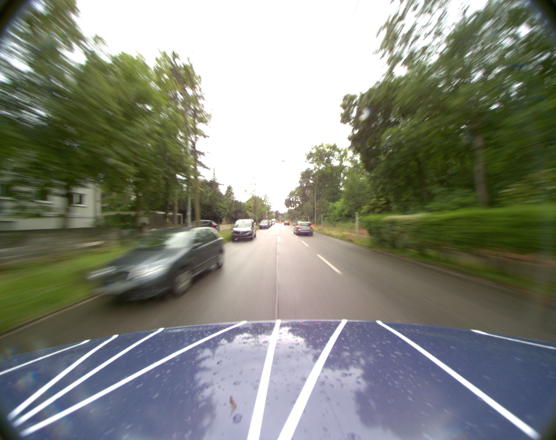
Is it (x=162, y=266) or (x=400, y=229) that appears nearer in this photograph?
(x=162, y=266)

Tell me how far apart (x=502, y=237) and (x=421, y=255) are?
2.97m

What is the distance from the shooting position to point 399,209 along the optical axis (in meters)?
18.4

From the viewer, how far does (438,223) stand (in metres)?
6.08

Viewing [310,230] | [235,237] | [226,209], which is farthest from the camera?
[226,209]

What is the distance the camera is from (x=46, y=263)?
703 centimetres

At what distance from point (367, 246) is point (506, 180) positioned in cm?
1162

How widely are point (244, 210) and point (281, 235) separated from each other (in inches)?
643

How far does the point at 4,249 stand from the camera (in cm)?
597

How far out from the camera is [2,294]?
3845mm

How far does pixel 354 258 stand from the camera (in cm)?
858

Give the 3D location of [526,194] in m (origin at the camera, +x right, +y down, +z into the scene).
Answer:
(11.04, -1.22, 8.71)

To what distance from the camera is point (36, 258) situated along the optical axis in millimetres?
6759

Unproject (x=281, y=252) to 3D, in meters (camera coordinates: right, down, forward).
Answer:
(0.15, 1.58, 10.06)

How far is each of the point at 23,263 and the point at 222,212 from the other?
20987 millimetres

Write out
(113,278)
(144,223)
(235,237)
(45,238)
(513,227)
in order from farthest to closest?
1. (144,223)
2. (235,237)
3. (45,238)
4. (513,227)
5. (113,278)

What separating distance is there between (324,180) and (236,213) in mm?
28605

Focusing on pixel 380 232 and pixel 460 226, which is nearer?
pixel 460 226

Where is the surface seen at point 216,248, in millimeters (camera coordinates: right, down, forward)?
(-2034, 862, 6345)

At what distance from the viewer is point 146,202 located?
642 inches

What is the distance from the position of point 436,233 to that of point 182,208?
85.7 feet

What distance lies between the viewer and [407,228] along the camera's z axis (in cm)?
752
